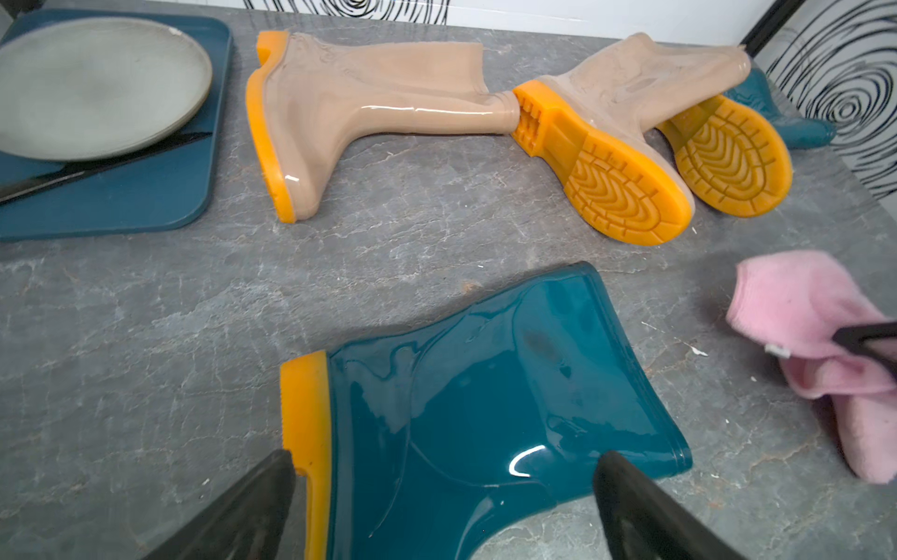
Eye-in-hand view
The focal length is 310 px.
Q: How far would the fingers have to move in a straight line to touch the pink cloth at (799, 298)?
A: 35.7 cm
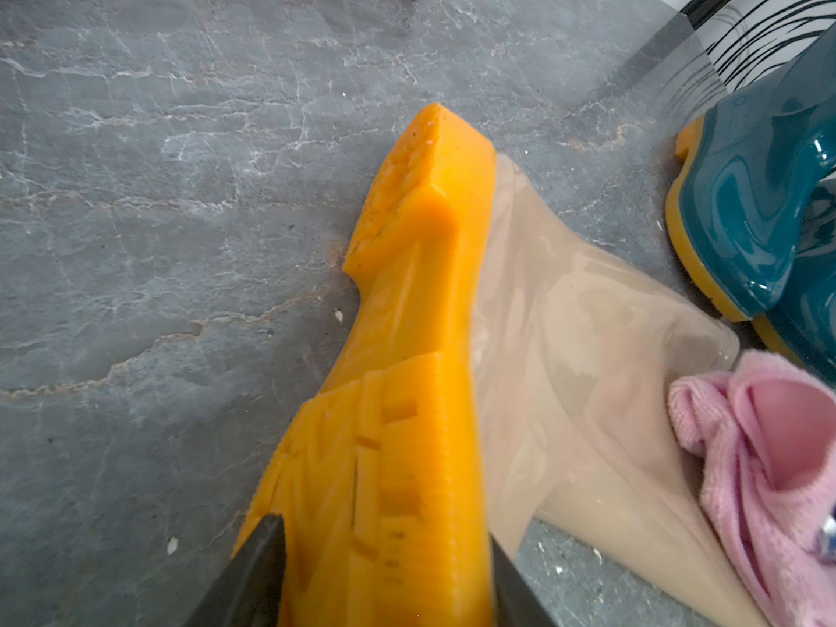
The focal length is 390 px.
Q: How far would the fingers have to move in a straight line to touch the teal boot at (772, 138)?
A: 42.1 cm
